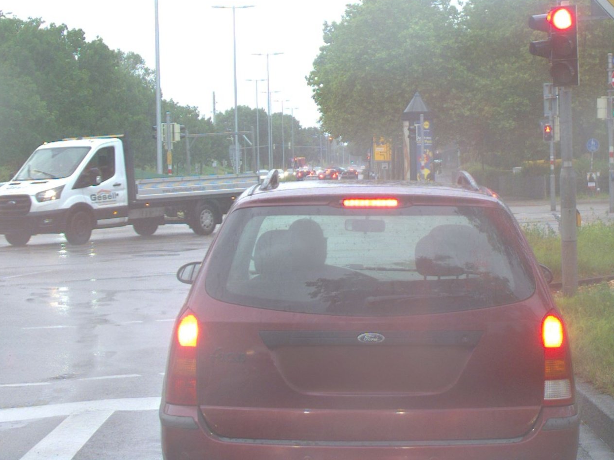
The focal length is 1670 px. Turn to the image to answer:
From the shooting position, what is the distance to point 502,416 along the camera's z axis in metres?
6.07

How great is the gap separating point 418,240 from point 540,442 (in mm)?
856

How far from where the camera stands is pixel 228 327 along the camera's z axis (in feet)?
20.2

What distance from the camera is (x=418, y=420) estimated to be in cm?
608

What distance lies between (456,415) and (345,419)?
0.40 m

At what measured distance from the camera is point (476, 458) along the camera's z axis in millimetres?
6052

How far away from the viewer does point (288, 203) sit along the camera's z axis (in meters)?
6.20

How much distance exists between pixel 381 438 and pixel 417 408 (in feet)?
0.56

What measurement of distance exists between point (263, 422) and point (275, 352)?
0.25 meters

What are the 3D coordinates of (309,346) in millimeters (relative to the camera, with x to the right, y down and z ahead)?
(10, 424, 6083)

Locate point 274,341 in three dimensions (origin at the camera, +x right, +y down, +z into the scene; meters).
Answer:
(-0.12, 0.41, 6.16)

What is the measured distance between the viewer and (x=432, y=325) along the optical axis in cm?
611

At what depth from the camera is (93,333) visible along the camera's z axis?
6.16 m

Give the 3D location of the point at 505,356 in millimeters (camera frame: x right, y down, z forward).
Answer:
(723, 460, 6074)

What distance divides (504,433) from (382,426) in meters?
0.44

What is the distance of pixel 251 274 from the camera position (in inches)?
243

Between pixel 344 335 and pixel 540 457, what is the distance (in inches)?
32.8

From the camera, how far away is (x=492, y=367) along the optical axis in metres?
6.08
